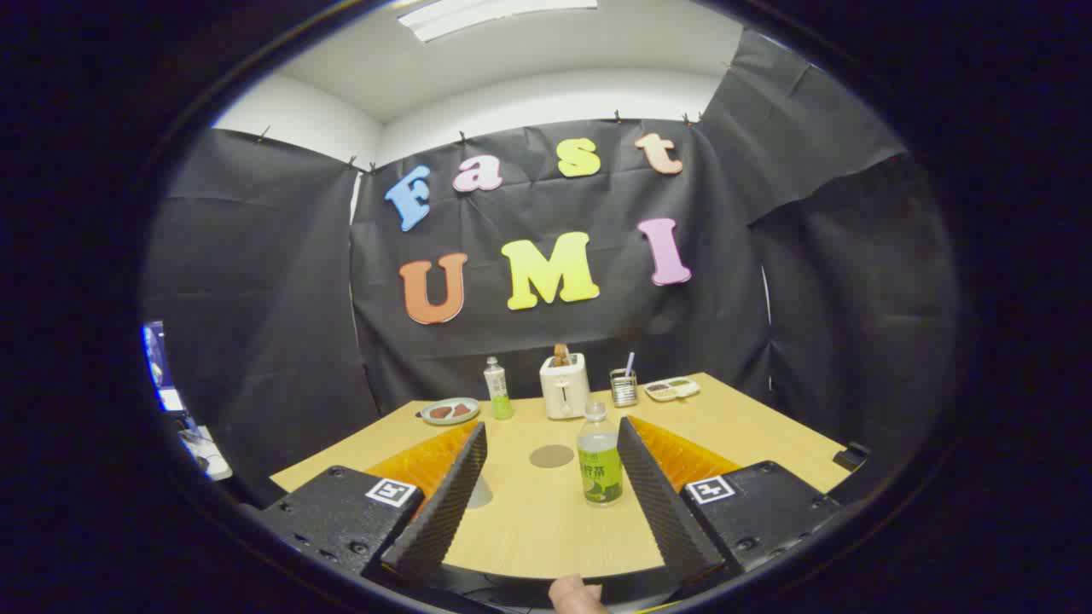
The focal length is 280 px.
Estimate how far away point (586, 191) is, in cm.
103.4
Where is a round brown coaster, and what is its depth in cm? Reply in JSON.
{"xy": [551, 455], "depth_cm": 49.4}
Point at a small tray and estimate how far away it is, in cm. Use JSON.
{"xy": [671, 389], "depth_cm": 73.6}
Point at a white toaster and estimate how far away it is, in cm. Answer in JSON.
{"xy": [565, 385], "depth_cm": 69.3}
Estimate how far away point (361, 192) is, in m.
1.087
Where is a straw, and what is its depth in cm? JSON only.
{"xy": [630, 363], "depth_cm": 80.7}
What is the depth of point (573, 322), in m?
1.002
